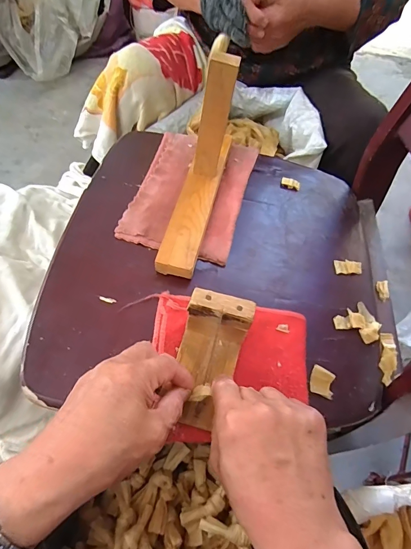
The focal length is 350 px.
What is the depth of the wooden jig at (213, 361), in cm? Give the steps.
Endpoints: (226, 295), (190, 426)
Real size ~ 12.6 cm
Size in pixels = sqrt((226 - 190)**2 + (426 - 295)**2) = 136 px
Depth = focal length * real size / size in pixels = 350 * 12.6 / 136 = 32.4 cm
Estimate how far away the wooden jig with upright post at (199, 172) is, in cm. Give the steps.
Endpoints: (226, 37), (164, 274)
Real size ~ 29.0 cm
Size in pixels = sqrt((226 - 164)**2 + (274 - 37)**2) = 245 px
Depth = focal length * real size / size in pixels = 350 * 29.0 / 245 = 41.4 cm
